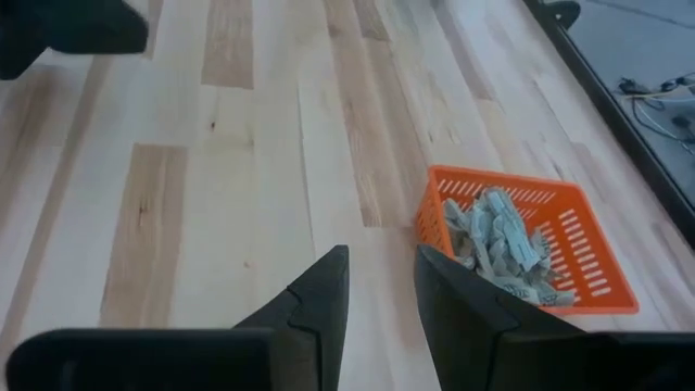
Operator: How far to the left or right of where the gripper is pointing is the orange bin at column 551, row 202 (centimetres)? Tell me briefly.
Robot: 17.2 cm to the right, roughly.
Operator: Quick check: fingertips to the orange bin at column 551, row 202, along the approach axis, how far (centimetres)? Tell me briefly.
Robot: Around 20.1 cm forward.
